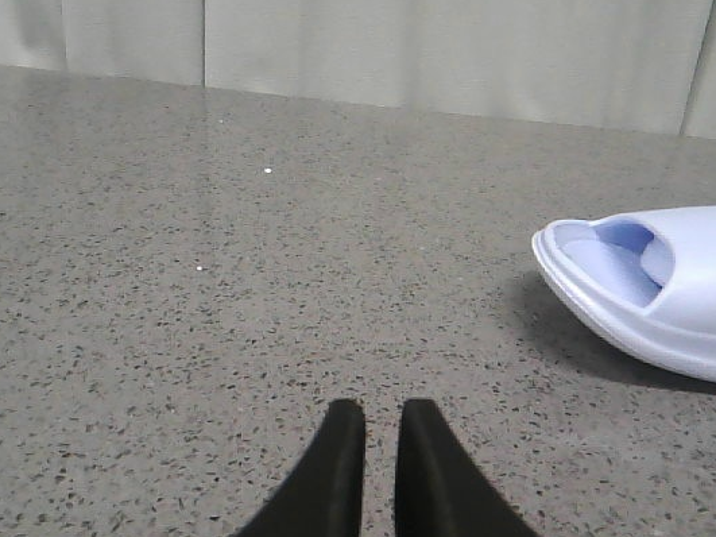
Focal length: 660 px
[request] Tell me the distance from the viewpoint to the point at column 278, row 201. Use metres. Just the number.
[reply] 0.392
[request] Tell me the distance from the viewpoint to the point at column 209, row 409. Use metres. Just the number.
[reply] 0.231
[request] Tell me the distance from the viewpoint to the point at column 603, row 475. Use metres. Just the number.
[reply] 0.218
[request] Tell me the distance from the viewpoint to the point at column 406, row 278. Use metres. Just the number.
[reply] 0.323
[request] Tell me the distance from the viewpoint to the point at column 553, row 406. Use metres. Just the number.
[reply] 0.246
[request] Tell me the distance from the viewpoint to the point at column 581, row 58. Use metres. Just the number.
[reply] 0.585
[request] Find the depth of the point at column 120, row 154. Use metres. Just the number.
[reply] 0.438
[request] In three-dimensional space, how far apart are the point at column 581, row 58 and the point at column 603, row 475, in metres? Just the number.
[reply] 0.462
